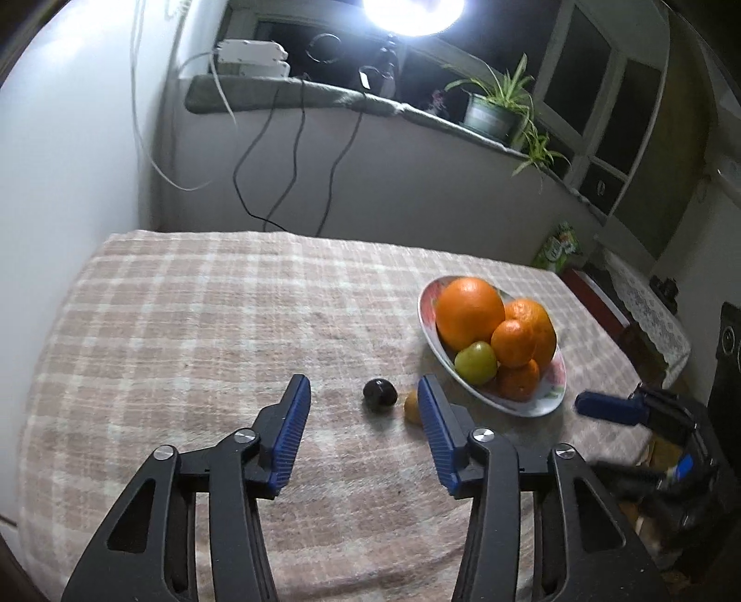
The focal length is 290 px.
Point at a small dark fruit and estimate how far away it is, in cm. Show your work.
Pixel: (380, 394)
Edges: (363, 396), (396, 390)
Apparent span = sqrt((396 - 363)^2 + (396 - 390)^2) = 34 px
Actual span: about 2.3 cm
Distance from the camera = focal length * actual span / apparent span = 290 * 2.3 / 34 = 19.6 cm
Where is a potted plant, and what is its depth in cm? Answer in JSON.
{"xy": [493, 111], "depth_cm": 56.0}
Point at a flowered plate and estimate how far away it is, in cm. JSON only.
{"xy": [533, 410], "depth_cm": 19.5}
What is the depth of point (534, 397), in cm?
21.7
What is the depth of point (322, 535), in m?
0.120
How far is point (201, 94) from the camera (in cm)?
33.7
